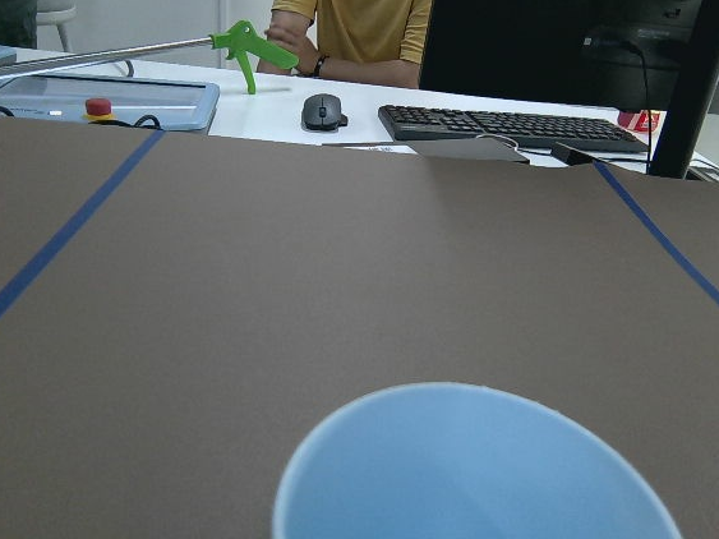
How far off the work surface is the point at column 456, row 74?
It's 2.3 inches up.
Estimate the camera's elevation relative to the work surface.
The camera is at 7.2 inches.
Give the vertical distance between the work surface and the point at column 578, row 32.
Its height is 4.5 inches.
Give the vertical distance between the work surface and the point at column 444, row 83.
It's 1.8 inches up.
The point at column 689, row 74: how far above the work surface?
It's 3.7 inches up.
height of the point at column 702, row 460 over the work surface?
It's 0.0 inches up.
